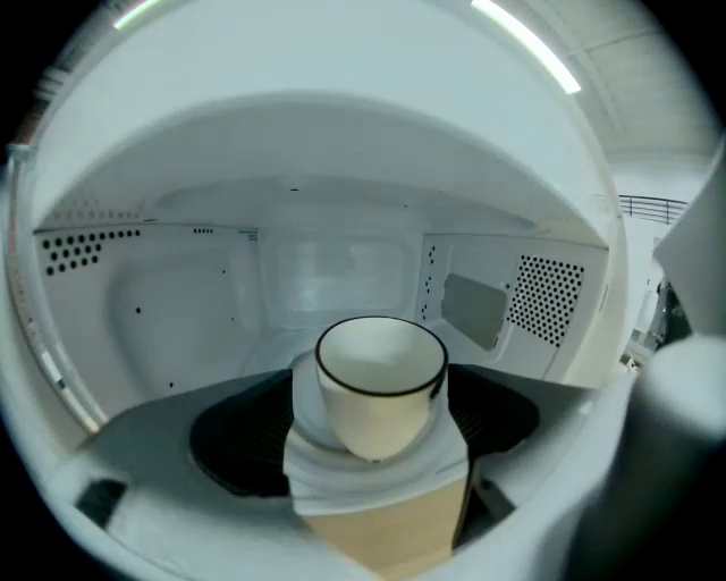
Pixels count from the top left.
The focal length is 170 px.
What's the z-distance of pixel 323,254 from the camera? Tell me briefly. Roughly 26.6 centimeters.
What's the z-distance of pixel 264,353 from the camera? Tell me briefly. Roughly 20.0 centimeters.
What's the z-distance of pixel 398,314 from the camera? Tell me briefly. Roughly 32.3 centimeters.
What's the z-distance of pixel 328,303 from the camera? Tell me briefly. Roughly 29.3 centimeters.
